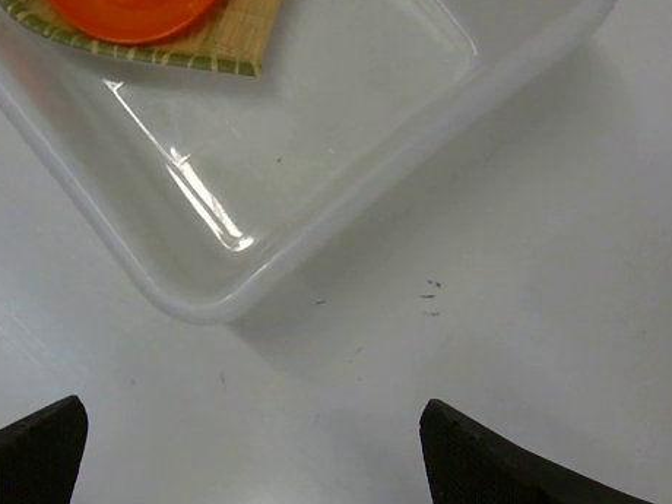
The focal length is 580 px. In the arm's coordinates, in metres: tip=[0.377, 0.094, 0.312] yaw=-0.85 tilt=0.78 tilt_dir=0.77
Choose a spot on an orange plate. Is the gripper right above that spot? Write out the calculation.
Orange plate: pixel (110, 15)
Going straight down, the gripper lands at: (289, 327)
Offset right in the picture ≈ -0.124 m
Offset up in the picture ≈ 0.219 m
Picture right, in the arm's axes = (cos(yaw), sin(yaw)) = (cos(-0.85), sin(-0.85)) = (0.660, -0.751)
Picture up, in the arm's axes = (-sin(yaw), cos(yaw)) = (0.751, 0.660)
Move = offset right · picture right + offset up · picture up = -0.124 · (0.660, -0.751) + 0.219 · (0.751, 0.660) = (0.083, 0.238) m
Target = tip + move = (0.377, 0.094) + (0.083, 0.238) = (0.460, 0.332) m
Length of the move = √(0.083² + 0.238²) = 0.252 m
Lined up (within 0.02 m)? 0.252 ≥ 0.02, so no
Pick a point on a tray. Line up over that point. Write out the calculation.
Tray: pixel (211, 180)
Going straight down, the gripper lands at: (289, 327)
Offset right in the picture ≈ -0.059 m
Offset up in the picture ≈ 0.112 m
Picture right, in the arm's axes = (cos(yaw), sin(yaw)) = (cos(-0.85), sin(-0.85)) = (0.660, -0.751)
Picture up, in the arm's axes = (-sin(yaw), cos(yaw)) = (0.751, 0.660)
Move = offset right · picture right + offset up · picture up = -0.059 · (0.660, -0.751) + 0.112 · (0.751, 0.660) = (0.045, 0.118) m
Target = tip + move = (0.377, 0.094) + (0.045, 0.118) = (0.422, 0.212) m
Length of the move = √(0.045² + 0.118²) = 0.126 m
Lined up already (within 0.02 m)? 0.126 ≥ 0.02, so no
